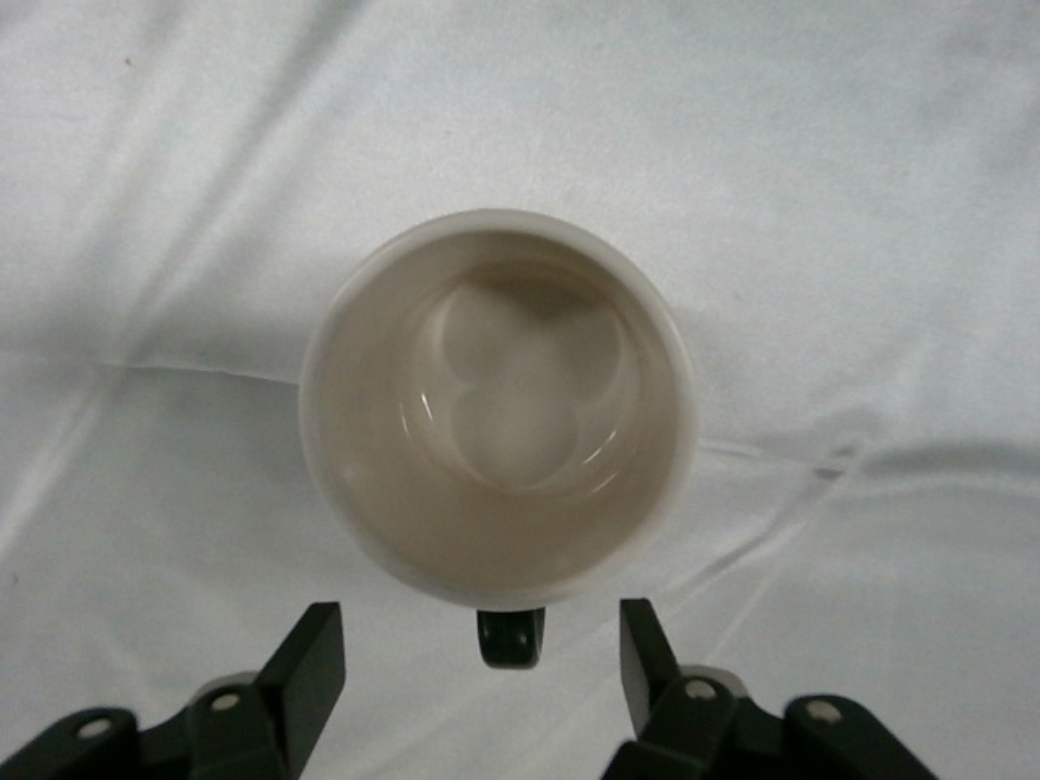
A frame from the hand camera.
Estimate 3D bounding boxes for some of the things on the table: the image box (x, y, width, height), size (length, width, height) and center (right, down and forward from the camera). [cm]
1. white mug: [301, 210, 395, 401]; [10.0, 9.8, 8.8]; [0.2, 0.0, 19.3] cm

